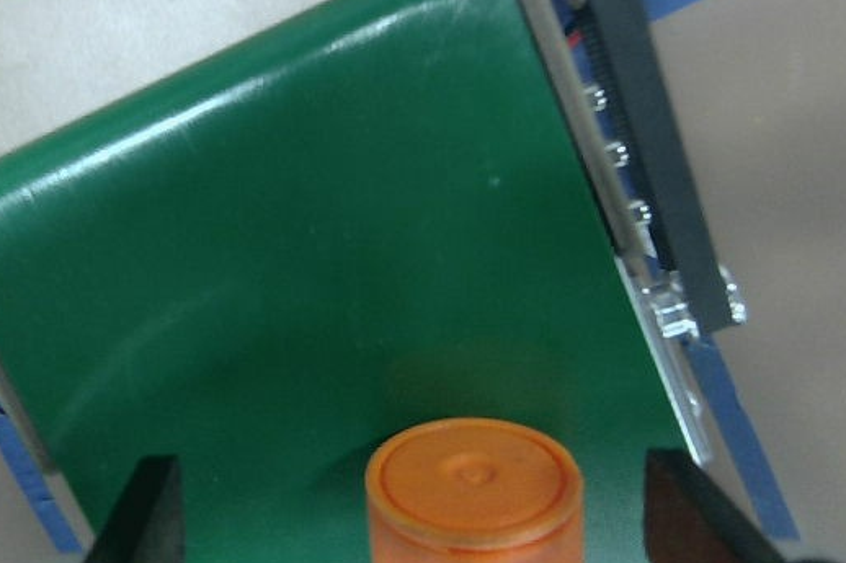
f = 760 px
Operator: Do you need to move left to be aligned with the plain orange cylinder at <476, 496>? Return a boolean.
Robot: false
